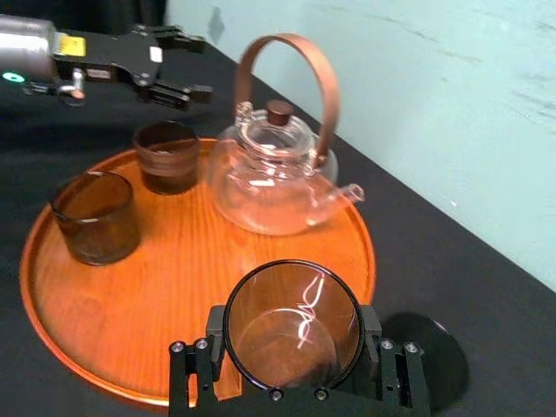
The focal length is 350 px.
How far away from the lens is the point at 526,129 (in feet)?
1.151

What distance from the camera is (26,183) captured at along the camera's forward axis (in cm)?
38.9

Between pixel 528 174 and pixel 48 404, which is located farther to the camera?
pixel 528 174

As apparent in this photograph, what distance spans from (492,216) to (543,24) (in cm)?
20.3

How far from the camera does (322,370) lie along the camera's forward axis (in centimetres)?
18.2

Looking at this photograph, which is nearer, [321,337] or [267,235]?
[321,337]

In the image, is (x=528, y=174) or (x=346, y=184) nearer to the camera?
(x=528, y=174)

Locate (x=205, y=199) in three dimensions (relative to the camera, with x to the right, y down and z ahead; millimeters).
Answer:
(-85, -11, 405)

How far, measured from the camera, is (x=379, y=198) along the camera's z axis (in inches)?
17.91

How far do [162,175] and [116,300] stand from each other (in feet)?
0.472

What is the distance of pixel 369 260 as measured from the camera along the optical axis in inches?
13.80

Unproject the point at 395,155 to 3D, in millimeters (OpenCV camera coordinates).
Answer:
(170, -77, 498)

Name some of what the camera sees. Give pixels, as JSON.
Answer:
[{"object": "dark glass", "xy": [293, 330]}]

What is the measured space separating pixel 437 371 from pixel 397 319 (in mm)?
49

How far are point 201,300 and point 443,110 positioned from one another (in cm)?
35.3

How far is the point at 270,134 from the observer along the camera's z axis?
346 millimetres

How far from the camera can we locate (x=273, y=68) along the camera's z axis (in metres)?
0.673

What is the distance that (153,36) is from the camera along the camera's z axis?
1.255 feet
